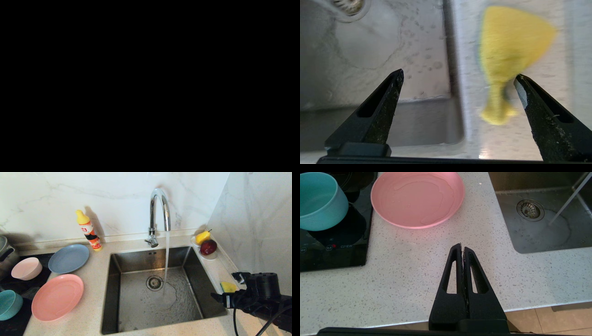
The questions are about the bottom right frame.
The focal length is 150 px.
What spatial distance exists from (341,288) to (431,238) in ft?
0.62

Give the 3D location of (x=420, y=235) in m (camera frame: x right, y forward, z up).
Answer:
(-0.057, 0.313, 0.043)

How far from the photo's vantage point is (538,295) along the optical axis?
0.865ft

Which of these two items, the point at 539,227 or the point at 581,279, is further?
the point at 539,227

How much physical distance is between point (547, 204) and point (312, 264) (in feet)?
2.69

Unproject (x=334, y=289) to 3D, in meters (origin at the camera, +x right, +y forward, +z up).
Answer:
(-0.201, 0.261, -0.060)

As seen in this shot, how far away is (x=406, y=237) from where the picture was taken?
31.1 cm

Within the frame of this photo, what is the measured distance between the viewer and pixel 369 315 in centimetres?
24.5

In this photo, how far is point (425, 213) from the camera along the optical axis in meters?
0.33

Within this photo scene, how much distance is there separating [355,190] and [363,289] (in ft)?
0.83

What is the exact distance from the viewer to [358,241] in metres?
0.30

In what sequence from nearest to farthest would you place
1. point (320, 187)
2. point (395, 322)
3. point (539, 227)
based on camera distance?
point (395, 322)
point (320, 187)
point (539, 227)

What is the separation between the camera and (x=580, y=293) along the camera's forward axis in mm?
266

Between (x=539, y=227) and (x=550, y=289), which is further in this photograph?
(x=539, y=227)

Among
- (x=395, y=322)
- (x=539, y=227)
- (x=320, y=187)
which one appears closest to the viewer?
(x=395, y=322)

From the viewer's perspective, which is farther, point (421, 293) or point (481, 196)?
point (481, 196)

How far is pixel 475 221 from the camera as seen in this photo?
1.087 ft

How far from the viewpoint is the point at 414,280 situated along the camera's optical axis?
27.2 centimetres

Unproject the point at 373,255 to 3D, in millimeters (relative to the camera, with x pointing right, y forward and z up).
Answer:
(-146, 291, 1)

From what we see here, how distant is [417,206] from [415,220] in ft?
0.14

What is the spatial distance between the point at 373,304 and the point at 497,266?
0.23 metres

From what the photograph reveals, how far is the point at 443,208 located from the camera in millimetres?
335

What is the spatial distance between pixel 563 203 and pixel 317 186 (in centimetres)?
86.7
